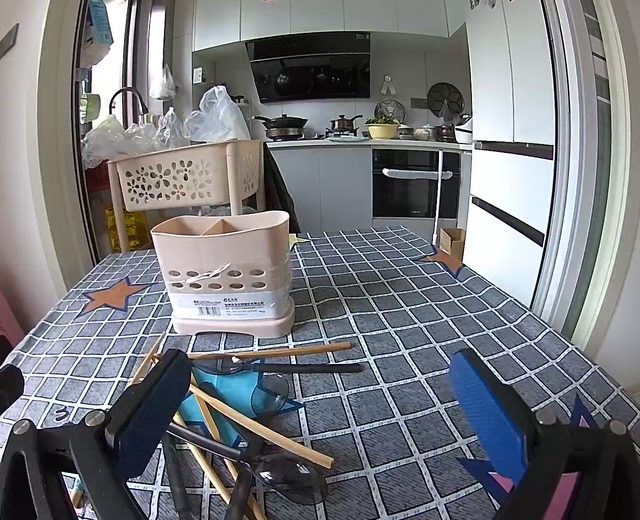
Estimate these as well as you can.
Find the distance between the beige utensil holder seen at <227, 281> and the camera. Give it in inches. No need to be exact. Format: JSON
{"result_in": 13}
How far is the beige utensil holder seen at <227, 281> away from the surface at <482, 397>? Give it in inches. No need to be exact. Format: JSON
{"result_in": 11}
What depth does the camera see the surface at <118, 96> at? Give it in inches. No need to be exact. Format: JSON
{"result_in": 60}
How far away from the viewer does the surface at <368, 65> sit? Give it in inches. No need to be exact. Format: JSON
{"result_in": 77}
